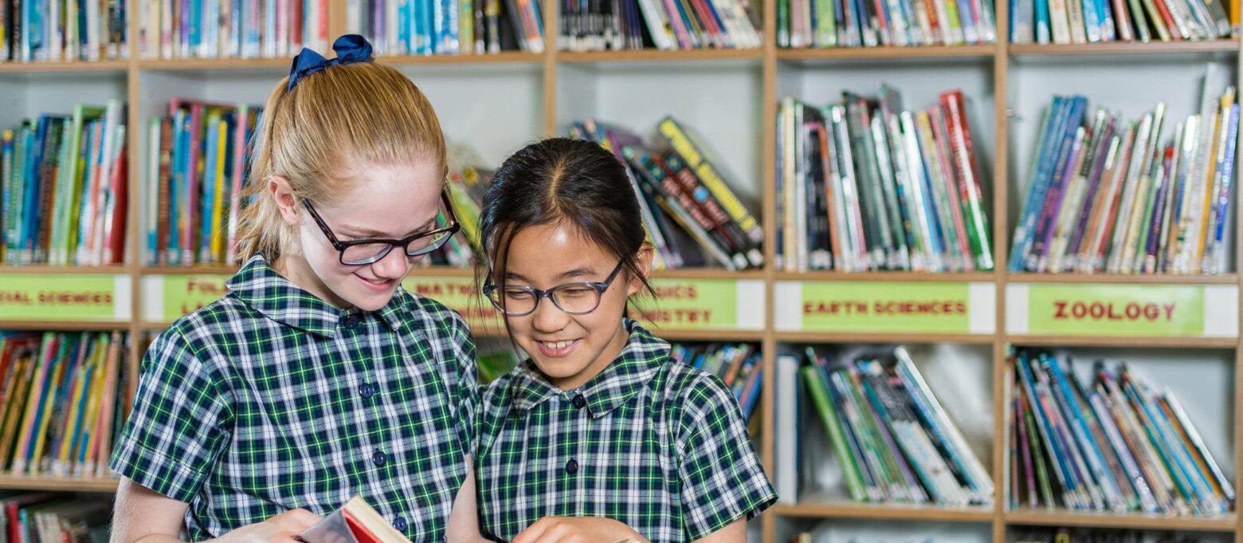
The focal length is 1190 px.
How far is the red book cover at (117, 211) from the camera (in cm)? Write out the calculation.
Opposite edges: (123, 144), (113, 264)
Actual size ≈ 27.6 cm
Apparent size = √((123 - 113)² + (264 - 144)²) = 120 px
Distance from the camera = focal length × actual size / apparent size = 1190 × 27.6 / 120 = 273.7 cm
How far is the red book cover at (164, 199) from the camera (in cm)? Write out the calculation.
Opposite edges: (164, 117), (164, 264)
Actual size ≈ 33.3 cm
Apparent size = 264 - 117 = 147 px
Distance from the camera = focal length × actual size / apparent size = 1190 × 33.3 / 147 = 269.6 cm
